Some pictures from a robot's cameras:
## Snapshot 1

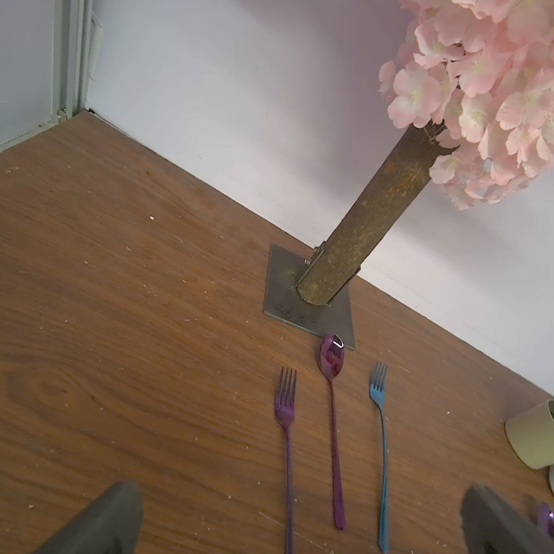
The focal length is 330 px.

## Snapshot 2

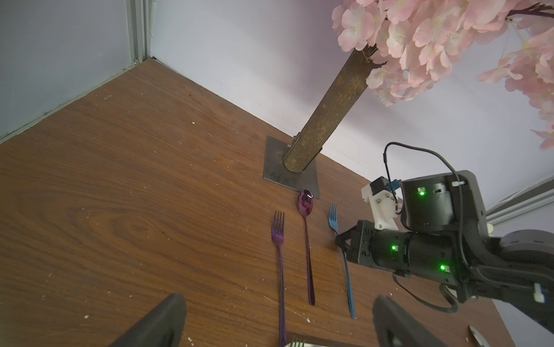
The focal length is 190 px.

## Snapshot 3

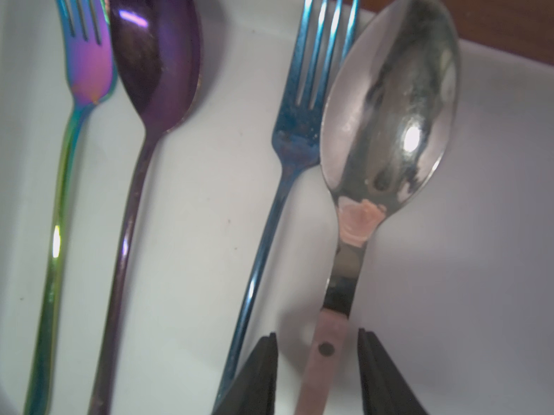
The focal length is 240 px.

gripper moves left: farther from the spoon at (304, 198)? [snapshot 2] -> Yes.
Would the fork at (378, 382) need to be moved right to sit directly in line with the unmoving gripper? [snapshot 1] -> No.
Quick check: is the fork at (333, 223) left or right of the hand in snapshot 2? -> right
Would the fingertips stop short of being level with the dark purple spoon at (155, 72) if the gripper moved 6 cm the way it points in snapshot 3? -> No.
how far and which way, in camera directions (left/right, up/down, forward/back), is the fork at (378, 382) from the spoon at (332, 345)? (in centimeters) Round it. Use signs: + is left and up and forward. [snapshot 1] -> -7, -6, 4
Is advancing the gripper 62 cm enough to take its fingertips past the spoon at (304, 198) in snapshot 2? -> Yes.
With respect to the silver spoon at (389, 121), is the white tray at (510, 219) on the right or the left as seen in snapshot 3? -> right
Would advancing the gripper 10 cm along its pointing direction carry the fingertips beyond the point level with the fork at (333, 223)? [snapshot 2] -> No.
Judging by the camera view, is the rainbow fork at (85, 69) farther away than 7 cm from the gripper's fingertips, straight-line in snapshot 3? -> Yes.
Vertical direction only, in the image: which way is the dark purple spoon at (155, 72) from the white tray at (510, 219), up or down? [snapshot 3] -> up
